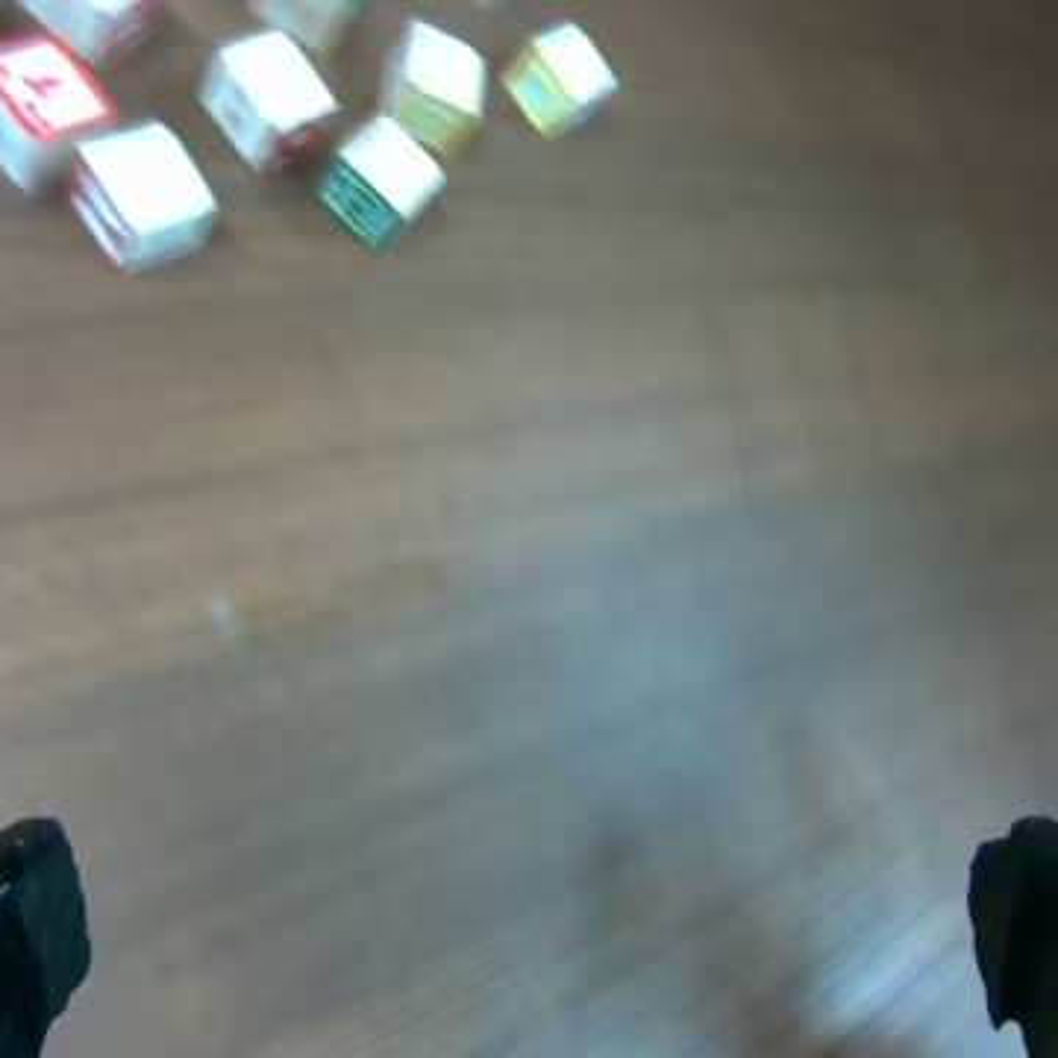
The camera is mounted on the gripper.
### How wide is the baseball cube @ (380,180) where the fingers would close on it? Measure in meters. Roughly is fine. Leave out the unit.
0.04

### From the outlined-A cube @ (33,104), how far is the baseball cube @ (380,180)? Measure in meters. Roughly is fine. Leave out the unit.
0.11

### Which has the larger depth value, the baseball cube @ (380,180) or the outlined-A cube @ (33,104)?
baseball cube

